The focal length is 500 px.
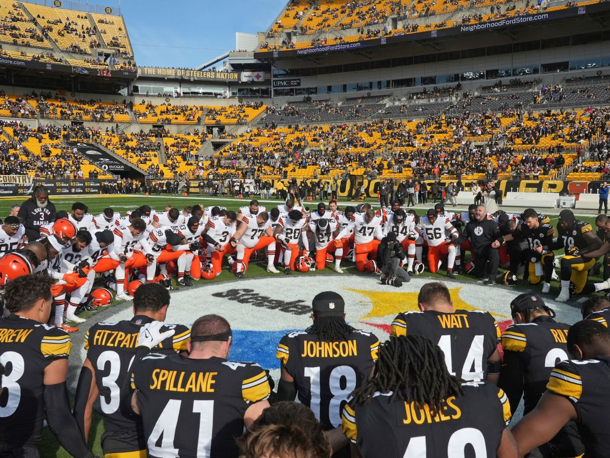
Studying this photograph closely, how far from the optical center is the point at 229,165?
5031 centimetres

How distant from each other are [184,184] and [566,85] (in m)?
35.4

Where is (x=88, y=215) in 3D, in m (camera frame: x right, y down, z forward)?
(-4.62, -0.28, 10.89)

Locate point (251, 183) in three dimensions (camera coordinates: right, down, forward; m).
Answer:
(-4.27, -3.66, 40.73)

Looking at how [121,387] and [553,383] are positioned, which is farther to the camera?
[121,387]

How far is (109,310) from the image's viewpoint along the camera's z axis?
29.9 ft

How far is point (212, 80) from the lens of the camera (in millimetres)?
69785

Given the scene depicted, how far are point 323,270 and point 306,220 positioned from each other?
1.34 meters

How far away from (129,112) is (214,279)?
55956 mm

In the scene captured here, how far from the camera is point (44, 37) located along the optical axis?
60174mm

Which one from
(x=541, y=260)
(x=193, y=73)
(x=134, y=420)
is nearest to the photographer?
(x=134, y=420)

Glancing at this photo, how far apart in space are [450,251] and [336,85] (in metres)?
53.0

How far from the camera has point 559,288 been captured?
10279 millimetres

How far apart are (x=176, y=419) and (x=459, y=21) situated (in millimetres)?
56257

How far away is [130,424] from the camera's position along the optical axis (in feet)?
12.1

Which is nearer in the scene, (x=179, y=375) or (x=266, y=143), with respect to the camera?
(x=179, y=375)

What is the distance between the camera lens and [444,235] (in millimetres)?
11793

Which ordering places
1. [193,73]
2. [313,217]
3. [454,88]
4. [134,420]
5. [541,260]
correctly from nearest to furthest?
[134,420]
[541,260]
[313,217]
[454,88]
[193,73]

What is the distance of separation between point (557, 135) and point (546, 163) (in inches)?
210

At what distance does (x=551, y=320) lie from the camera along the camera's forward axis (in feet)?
14.2

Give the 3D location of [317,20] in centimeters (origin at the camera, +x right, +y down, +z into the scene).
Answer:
(164, -2665, 6430)

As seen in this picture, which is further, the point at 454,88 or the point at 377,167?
the point at 454,88

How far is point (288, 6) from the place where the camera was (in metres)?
69.3
